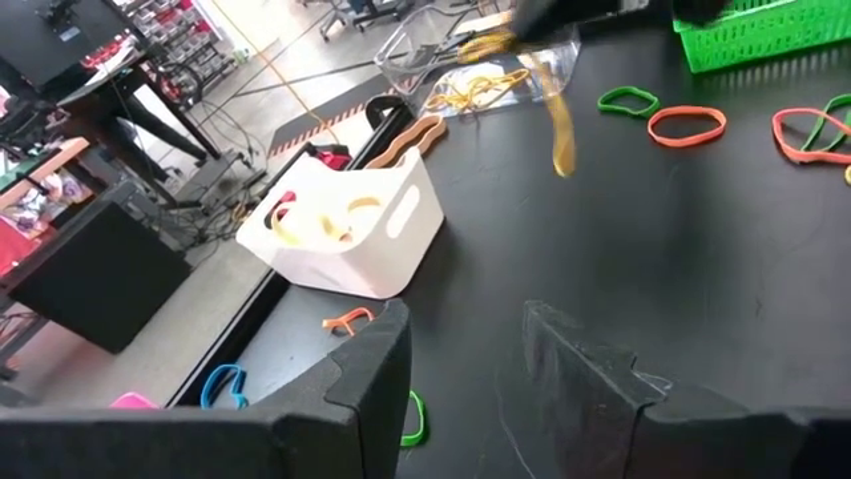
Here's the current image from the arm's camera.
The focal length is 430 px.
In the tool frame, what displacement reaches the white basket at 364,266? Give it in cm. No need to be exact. 7 centimeters to the left / 9 centimeters down / 25 centimeters forward
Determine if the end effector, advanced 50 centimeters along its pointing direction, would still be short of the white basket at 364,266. nope
